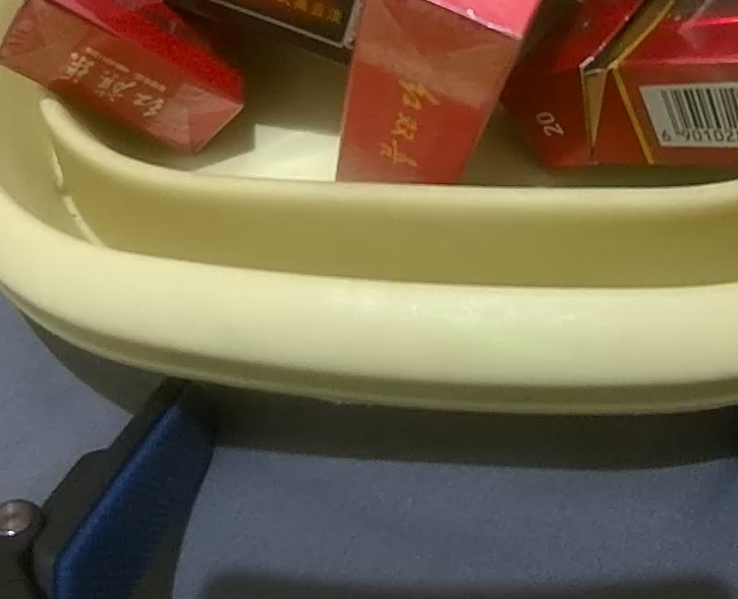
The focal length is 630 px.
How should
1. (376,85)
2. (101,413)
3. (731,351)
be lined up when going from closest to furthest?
(731,351) < (376,85) < (101,413)

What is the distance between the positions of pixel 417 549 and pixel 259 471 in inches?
1.22

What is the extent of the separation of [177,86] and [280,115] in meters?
0.026

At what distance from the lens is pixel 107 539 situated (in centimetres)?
7.9

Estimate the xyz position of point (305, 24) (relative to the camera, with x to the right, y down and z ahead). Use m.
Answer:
(-0.013, -0.050, 0.108)

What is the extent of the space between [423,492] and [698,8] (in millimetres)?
96

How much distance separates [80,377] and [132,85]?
5.9 cm

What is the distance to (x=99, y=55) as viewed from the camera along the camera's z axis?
0.356ft

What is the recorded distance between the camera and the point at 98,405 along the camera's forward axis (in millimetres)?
116

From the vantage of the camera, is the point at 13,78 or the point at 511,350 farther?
the point at 13,78

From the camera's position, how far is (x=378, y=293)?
0.240ft

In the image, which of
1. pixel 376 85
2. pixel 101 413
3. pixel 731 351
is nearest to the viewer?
pixel 731 351

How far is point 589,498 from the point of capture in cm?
10.0

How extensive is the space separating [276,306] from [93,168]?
55 millimetres

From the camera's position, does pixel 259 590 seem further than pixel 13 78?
No

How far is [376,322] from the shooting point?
72 mm

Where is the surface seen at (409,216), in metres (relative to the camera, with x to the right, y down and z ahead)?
(0.006, -0.012, 0.087)

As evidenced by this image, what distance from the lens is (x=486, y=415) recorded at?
11.0 cm

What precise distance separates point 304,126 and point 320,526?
8.2 centimetres

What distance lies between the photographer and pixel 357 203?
0.088 meters

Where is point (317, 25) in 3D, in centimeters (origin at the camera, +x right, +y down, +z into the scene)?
(-1.1, -5.0, 10.8)

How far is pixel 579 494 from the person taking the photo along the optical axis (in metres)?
0.101

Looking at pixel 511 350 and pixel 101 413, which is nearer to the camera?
pixel 511 350
